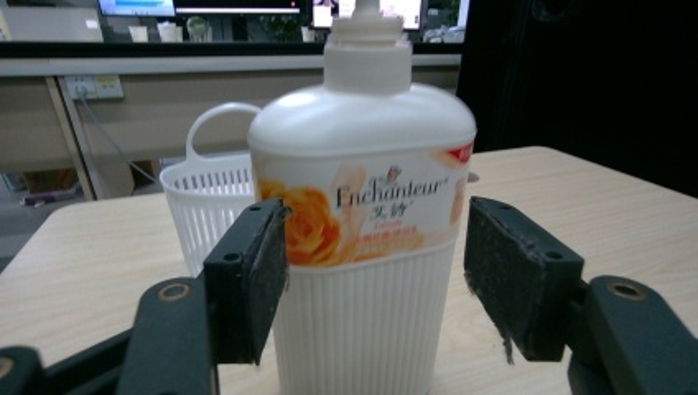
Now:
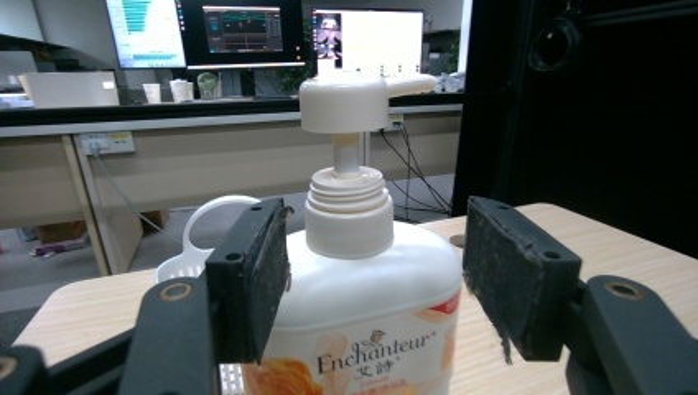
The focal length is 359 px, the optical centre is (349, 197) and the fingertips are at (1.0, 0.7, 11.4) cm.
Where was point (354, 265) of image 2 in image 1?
[372, 101]
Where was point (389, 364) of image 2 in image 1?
[403, 207]
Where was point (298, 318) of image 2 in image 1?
[319, 145]
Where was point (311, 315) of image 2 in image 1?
[331, 142]
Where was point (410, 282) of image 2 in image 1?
[428, 120]
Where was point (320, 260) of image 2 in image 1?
[337, 97]
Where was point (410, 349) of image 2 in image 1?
[423, 194]
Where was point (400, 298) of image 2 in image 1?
[418, 135]
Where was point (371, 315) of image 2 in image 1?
[389, 148]
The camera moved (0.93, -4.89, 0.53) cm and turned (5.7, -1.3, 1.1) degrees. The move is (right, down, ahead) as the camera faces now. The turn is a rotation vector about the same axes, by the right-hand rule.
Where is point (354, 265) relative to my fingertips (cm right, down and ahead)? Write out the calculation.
Same point in image 1: (372, 101)
Lens distortion: small
Corrected for the turn = (372, 101) rotated by (-5.7, 1.3, -1.1) degrees = (378, 138)
Shift in y = 138 − 265 = -127 px
Pixels from centre = 138 − 197 = -59 px
Depth = (focal length × move down − pixels from centre × move ahead) / shift = (359 × (-4.89) − (-59) × 0.53) / (-127) = (-1755.51 − (-31.27)) / (-127) = -1724.24 / (-127) = 13.6 cm
Right of the camera = (x − centre x) × depth / focal length = (354 − 349) × 13.6 / 359 = 0.2 cm
Down from the camera = (y − centre y) × depth / focal length = (265 − 197) × 13.6 / 359 = 2.6 cm
Offset = (right, down, depth) − fingertips = (0.2, 2.6, 13.6) − (1.0, 0.7, 11.4) = (-0.8, 1.9, 2.2) cm
Between the fingers? no
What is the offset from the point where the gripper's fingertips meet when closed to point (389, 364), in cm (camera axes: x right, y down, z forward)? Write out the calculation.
Same point in image 1: (403, 207)
Lens distortion: small
Corrected for the turn = (403, 207) rotated by (-5.7, 1.3, -1.1) degrees = (412, 242)
Shift in y = 242 − 364 = -122 px
Pixels from centre = 242 − 197 = 45 px
Depth = (focal length × move down − pixels from centre × move ahead) / shift = (359 × (-4.89) − 45 × 0.53) / (-122) = (-1755.51 − 23.85) / (-122) = -1779.36 / (-122) = 14.6 cm
Right of the camera = (x − centre x) × depth / focal length = (389 − 349) × 14.6 / 359 = 1.6 cm
Down from the camera = (y − centre y) × depth / focal length = (364 − 197) × 14.6 / 359 = 6.8 cm
Offset = (right, down, depth) − fingertips = (1.6, 6.8, 14.6) − (1.0, 0.7, 11.4) = (0.6, 6.1, 3.2) cm
Between the fingers? no
